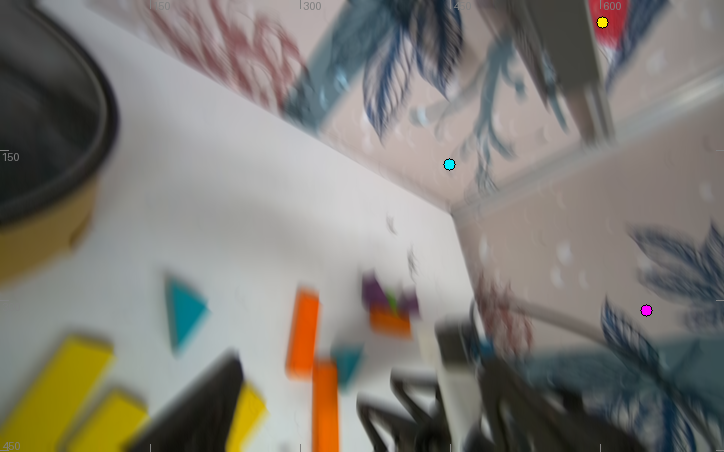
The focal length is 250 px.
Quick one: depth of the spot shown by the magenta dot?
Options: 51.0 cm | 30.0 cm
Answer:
51.0 cm
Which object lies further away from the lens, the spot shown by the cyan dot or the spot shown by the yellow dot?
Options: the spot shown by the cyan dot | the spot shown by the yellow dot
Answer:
the spot shown by the cyan dot
